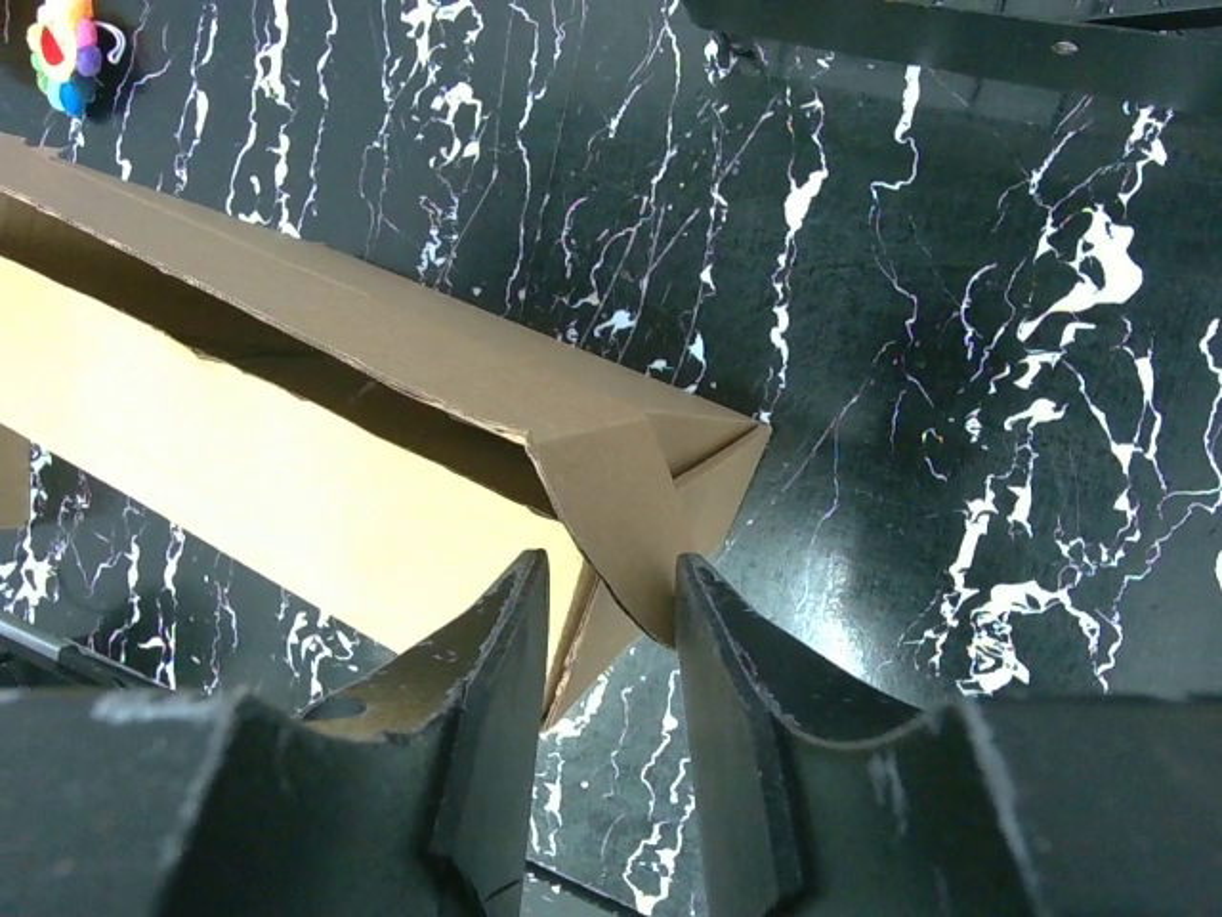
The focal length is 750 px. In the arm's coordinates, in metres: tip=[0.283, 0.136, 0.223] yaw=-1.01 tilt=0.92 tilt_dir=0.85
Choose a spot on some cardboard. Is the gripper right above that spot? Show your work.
Cardboard: pixel (363, 434)
Where the gripper would land: (609, 564)
Error right in the image ≈ -0.072 m
Error up in the image ≈ 0.028 m
Image right, in the arm's axes = (cos(yaw), sin(yaw)) = (cos(-1.01), sin(-1.01)) = (0.532, -0.847)
Image up, in the arm's axes = (-sin(yaw), cos(yaw)) = (0.847, 0.532)
Move = error right × image right + error up × image up = -0.072 × (0.532, -0.847) + 0.028 × (0.847, 0.532) = (-0.015, 0.076) m
Goal = tip + move = (0.283, 0.136) + (-0.015, 0.076) = (0.268, 0.212) m
Length of the move = √((-0.015)² + 0.076²) = 0.077 m
Lined up (within 0.02 m)? 0.077 ≥ 0.02, so no
